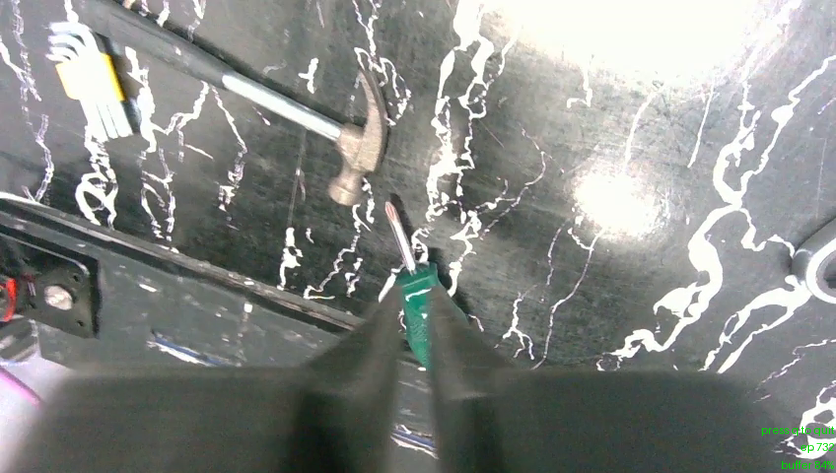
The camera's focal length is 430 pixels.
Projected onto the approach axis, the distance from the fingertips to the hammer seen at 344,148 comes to 3 inches.
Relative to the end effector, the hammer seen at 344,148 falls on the left.
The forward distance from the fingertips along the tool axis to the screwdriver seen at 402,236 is 3 inches.
